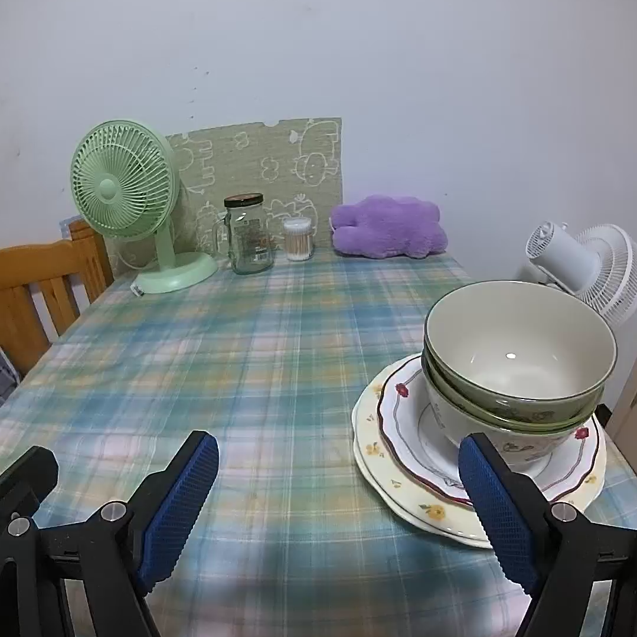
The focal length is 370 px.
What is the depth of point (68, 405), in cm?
33.9
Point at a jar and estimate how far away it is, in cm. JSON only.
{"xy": [246, 219], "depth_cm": 59.5}
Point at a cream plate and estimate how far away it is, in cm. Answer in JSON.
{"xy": [410, 430], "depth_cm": 26.2}
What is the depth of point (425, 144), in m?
0.661
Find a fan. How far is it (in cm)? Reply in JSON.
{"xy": [125, 176], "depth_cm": 44.8}
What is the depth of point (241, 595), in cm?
18.5
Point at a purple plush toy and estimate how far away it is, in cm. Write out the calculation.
Position in the image: (377, 227)
Opposite edges: (333, 227), (440, 225)
Apparent span = sqrt((440 - 333)^2 + (227 - 225)^2) = 107 px
Physical span: about 21.0 cm
Depth = focal length * physical span / apparent span = 370 * 21.0 / 107 = 72.6 cm
